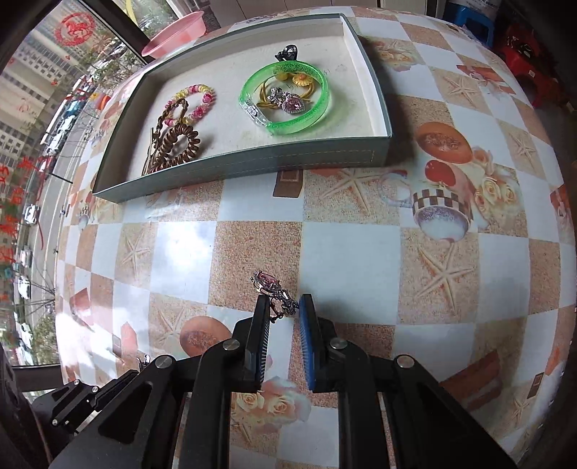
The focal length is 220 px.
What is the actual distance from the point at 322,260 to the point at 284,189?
0.057m

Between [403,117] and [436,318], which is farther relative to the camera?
[403,117]

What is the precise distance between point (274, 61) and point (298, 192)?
168 millimetres

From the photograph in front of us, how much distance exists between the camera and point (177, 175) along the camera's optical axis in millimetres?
155

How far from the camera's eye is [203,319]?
0.509 feet

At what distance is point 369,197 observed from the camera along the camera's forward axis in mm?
140

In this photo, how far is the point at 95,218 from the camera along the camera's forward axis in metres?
0.223

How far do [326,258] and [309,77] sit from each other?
0.513 feet

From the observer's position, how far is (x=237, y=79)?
0.187 meters

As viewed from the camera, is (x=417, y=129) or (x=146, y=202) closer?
(x=417, y=129)

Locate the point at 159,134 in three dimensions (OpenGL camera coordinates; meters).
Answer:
(-0.136, 0.124, -0.195)

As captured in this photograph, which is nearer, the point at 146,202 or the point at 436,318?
the point at 436,318

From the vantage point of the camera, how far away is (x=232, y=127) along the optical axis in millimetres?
174

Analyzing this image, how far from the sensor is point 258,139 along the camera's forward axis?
165 mm

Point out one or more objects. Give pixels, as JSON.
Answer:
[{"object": "pink-stoned brooch", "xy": [273, 293]}]

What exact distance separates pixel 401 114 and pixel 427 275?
0.131m

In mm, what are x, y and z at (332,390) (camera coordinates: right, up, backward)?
(18, -53, -67)

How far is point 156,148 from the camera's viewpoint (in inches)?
7.43
